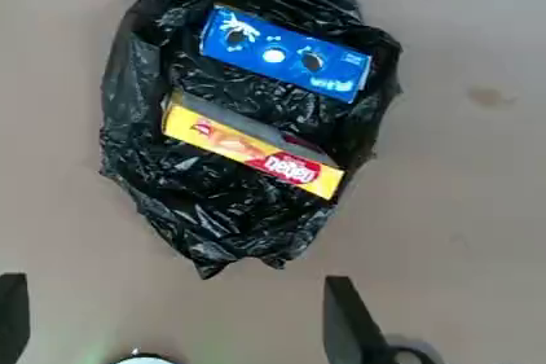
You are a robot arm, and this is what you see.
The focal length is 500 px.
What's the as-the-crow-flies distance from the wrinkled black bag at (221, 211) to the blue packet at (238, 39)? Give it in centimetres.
21.9 cm

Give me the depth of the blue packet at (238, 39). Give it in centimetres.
51.4 cm

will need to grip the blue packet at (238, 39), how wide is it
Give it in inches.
2.0 in

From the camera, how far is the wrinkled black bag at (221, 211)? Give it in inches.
24.2 in

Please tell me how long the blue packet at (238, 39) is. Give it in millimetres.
184 mm

